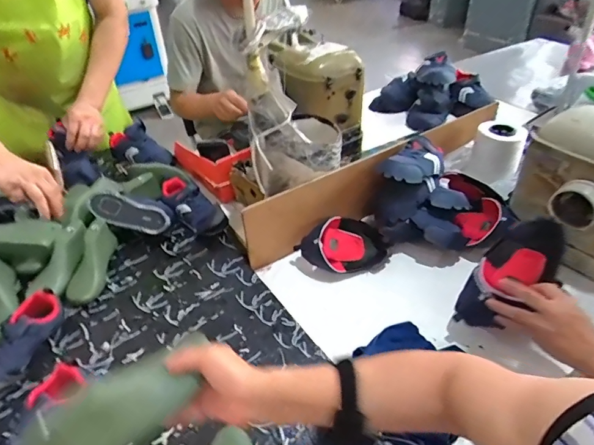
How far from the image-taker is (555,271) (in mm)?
837

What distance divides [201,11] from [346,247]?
0.961 meters

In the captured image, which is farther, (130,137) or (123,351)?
(130,137)

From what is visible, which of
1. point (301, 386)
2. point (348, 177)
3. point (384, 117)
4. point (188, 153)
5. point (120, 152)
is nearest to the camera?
point (301, 386)

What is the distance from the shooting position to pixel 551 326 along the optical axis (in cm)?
62.2

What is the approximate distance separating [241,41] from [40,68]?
2.272 ft

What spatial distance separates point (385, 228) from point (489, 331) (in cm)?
30.0

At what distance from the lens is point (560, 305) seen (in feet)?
2.021

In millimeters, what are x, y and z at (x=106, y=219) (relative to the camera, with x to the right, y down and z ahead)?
(-427, -8, 911)

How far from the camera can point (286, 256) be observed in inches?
36.62

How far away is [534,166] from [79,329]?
951mm

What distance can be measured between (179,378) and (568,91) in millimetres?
1423

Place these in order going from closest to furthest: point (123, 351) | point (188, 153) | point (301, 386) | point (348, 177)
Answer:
point (301, 386) < point (123, 351) < point (348, 177) < point (188, 153)

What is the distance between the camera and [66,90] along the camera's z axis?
112.8cm

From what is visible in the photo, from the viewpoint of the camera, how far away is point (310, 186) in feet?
2.908

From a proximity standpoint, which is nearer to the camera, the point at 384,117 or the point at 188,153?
the point at 188,153

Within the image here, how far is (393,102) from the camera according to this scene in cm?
142.6

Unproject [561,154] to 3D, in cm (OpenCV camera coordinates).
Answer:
(51.1, -13.2, 78.7)

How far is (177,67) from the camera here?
4.622 ft

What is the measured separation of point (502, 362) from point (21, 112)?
1.328 meters

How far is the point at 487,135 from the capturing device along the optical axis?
104.0 centimetres

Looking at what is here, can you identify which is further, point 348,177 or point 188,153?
point 188,153

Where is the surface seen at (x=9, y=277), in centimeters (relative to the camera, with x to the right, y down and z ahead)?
(-57.8, 11.0, 81.9)
